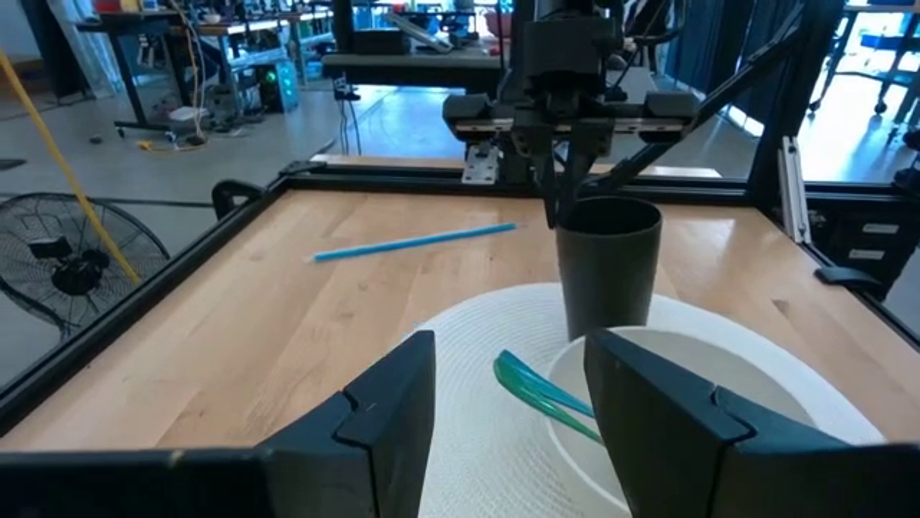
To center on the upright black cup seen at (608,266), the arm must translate right.
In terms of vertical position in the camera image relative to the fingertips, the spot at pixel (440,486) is further down.
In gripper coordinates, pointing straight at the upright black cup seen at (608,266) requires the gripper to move down.
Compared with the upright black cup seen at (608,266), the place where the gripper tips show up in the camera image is lower.
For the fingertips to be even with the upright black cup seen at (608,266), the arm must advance 22 cm.
